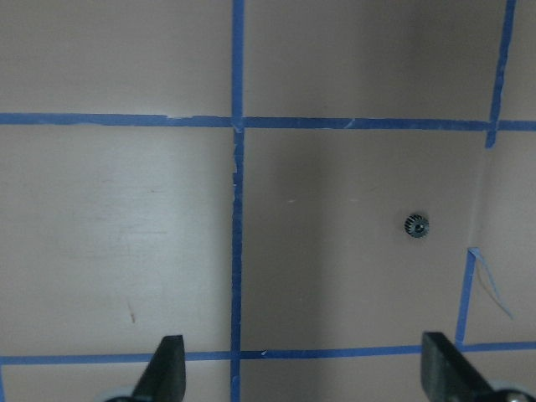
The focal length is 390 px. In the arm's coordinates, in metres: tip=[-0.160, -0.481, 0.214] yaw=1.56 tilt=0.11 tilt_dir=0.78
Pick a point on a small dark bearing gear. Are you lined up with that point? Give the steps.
Small dark bearing gear: pixel (417, 226)
Spot straight below the gripper: (267, 219)
Offset right in the picture ≈ 0.149 m
Offset up in the picture ≈ -0.012 m
Picture right, in the arm's axes = (cos(yaw), sin(yaw)) = (cos(1.56), sin(1.56)) = (0.011, 1.000)
Picture up, in the arm's axes = (-sin(yaw), cos(yaw)) = (-1.000, 0.011)
Move = offset right × picture right + offset up × picture up = 0.149 × (0.011, 1.000) + (-0.012) × (-1.000, 0.011) = (0.014, 0.149) m
Goal = tip + move = (-0.160, -0.481) + (0.014, 0.149) = (-0.146, -0.332) m
Length of the move = √(0.014² + 0.149²) = 0.150 m
Lined up (within 0.02 m)? 0.150 ≥ 0.02, so no
